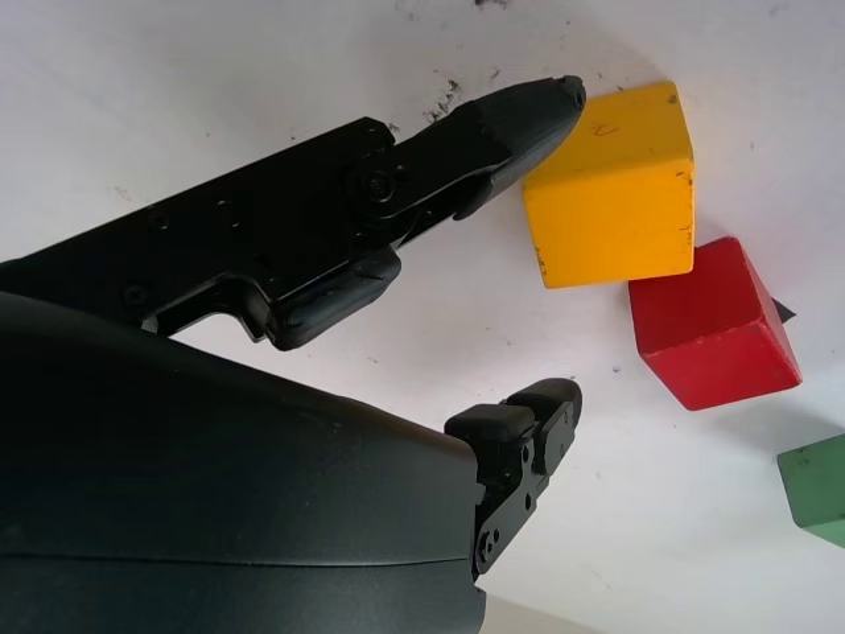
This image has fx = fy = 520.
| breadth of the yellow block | 4.8 centimetres. |
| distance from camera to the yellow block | 15.2 centimetres. |
